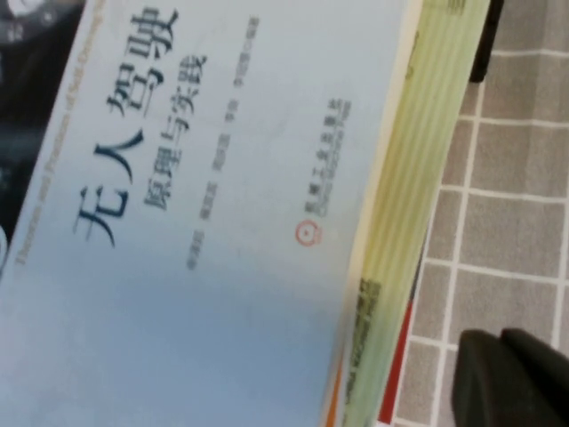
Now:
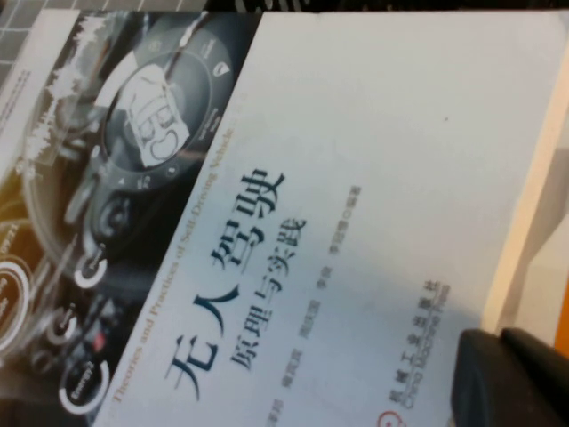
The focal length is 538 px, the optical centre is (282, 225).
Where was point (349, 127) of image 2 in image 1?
out of view
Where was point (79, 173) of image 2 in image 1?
out of view
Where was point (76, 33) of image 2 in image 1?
out of view
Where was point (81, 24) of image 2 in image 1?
out of view
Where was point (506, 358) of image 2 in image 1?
on the gripper
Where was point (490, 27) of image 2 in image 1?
out of view
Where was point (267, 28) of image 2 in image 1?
out of view
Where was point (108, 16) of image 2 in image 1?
out of view
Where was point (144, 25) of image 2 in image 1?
out of view
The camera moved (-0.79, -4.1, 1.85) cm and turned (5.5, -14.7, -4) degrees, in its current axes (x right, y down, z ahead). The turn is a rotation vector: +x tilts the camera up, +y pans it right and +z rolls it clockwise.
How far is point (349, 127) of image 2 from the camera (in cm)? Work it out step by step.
Match in image 1: out of view, so can't triangulate
Estimated depth ≈ 16.8 cm
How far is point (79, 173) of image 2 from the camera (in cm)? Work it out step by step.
Match in image 1: out of view, so can't triangulate
Estimated depth ≈ 23.4 cm
